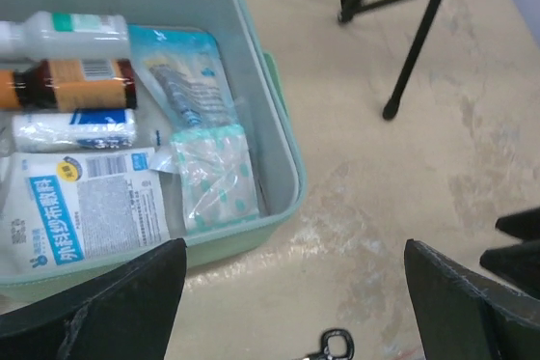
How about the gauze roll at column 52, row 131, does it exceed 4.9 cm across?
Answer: no
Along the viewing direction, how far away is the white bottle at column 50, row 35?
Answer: 29.2 cm
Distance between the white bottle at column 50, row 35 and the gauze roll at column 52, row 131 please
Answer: 8.0 cm
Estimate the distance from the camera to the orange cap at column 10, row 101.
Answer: 27.4 cm
